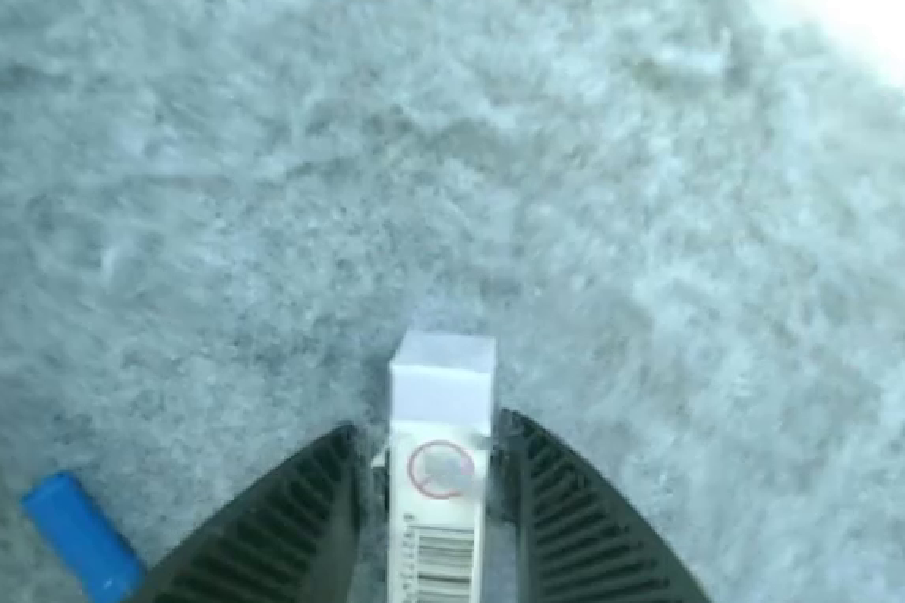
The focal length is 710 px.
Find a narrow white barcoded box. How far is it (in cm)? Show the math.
Pixel: (443, 373)
Opposite edges: (391, 504), (484, 505)
Size in pixels = √((484 − 391)² + (505 − 504)²) = 93 px
Actual size ≈ 1.4 cm
Distance from the camera = focal length × actual size / size in pixels = 710 × 1.4 / 93 = 10.7 cm
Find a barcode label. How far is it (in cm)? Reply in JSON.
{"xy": [446, 551], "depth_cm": 11.1}
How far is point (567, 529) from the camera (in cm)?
9.7
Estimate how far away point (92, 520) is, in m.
0.125
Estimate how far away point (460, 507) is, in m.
0.108
